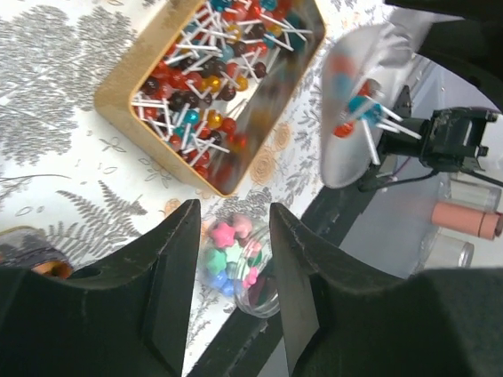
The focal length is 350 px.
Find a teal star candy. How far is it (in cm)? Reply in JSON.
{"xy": [215, 257], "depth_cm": 32.2}
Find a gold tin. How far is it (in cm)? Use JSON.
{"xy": [265, 108], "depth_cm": 31.9}
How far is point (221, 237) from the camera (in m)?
0.33
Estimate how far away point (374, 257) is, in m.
0.65
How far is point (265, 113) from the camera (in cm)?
31.7
